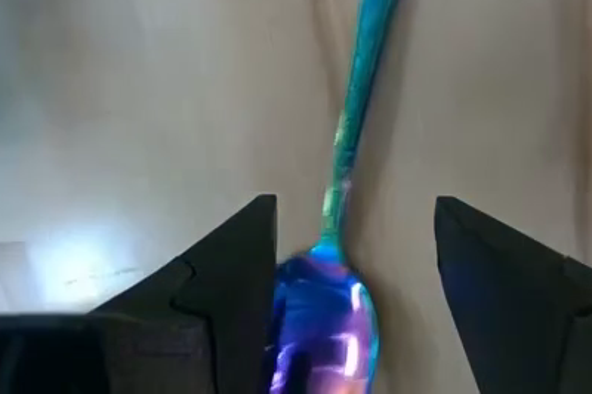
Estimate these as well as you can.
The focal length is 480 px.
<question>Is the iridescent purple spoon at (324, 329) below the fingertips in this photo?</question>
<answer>Yes.</answer>
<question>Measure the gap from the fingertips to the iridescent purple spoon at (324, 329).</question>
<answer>Around 4.8 cm, I'd say.</answer>
